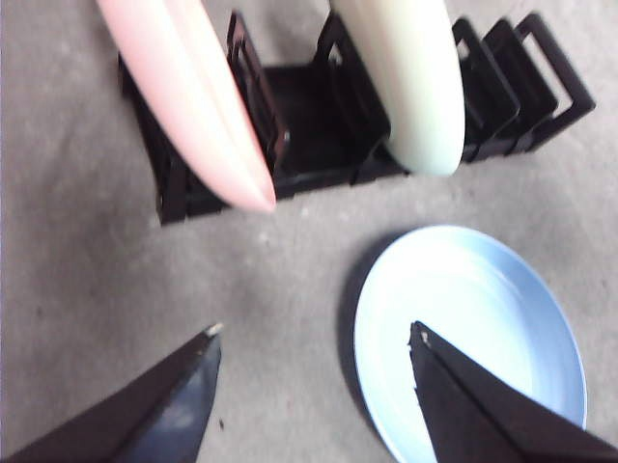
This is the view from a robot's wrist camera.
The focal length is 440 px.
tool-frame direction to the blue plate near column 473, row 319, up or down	down
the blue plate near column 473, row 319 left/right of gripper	right
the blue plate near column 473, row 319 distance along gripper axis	21.6 centimetres
